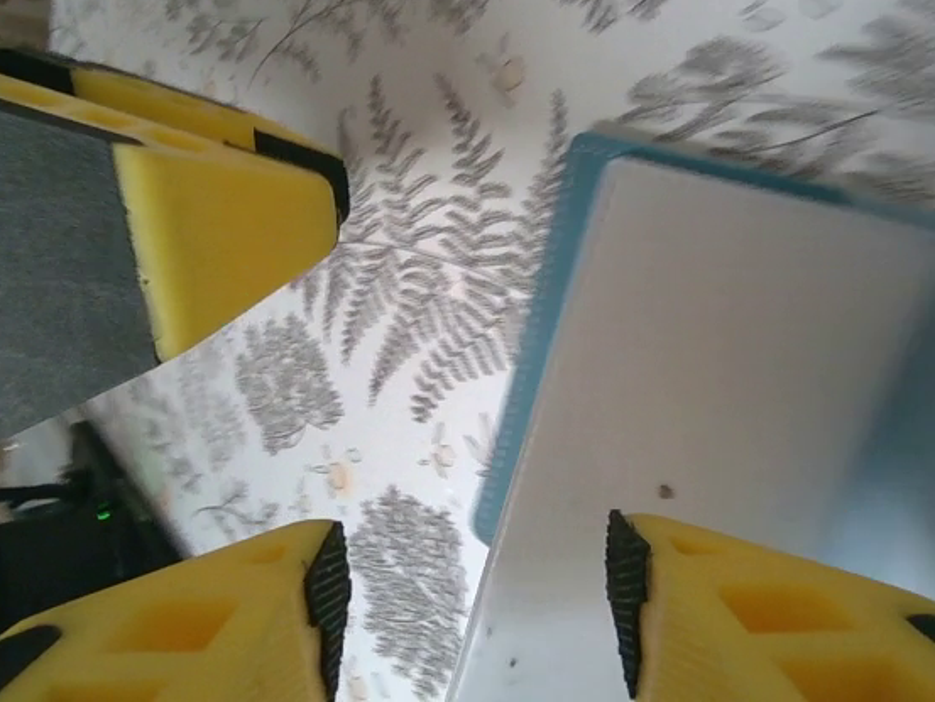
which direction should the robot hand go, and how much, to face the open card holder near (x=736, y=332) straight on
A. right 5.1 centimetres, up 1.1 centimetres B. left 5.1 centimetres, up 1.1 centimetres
A. right 5.1 centimetres, up 1.1 centimetres
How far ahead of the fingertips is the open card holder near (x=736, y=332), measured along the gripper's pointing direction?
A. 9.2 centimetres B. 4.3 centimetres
B. 4.3 centimetres
